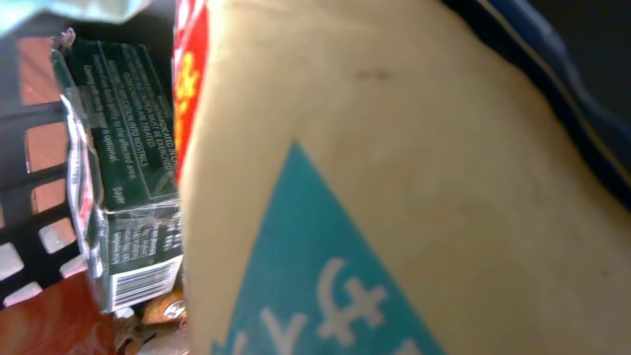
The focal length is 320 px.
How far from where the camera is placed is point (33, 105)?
0.10m

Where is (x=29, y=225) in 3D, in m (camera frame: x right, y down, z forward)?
(-0.128, 0.021, 0.140)

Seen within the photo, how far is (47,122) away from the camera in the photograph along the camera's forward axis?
0.11 m

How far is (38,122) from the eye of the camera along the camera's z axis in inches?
4.22

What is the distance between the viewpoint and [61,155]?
12.4 centimetres

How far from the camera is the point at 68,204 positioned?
14.5 cm

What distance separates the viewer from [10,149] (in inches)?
4.22

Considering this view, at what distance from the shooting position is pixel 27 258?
0.15 meters

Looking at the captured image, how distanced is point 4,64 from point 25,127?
25 millimetres

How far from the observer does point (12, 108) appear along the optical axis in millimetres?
98

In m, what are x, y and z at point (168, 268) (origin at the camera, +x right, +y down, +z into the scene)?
(-0.053, 0.032, 0.112)

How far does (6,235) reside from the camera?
134 mm

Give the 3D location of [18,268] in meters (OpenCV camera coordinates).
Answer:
(-0.136, 0.041, 0.144)
